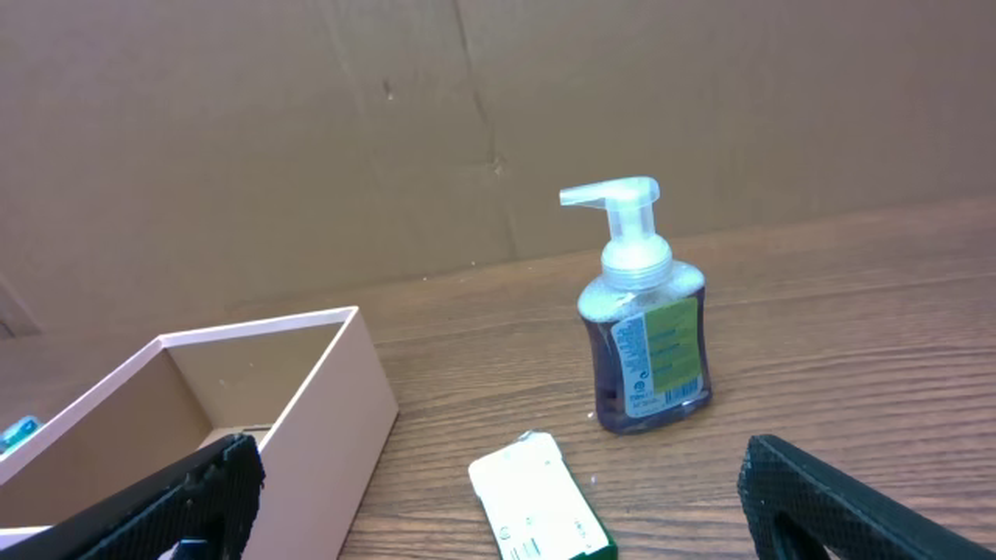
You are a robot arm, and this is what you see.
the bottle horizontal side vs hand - right
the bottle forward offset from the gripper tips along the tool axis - 0.200 m
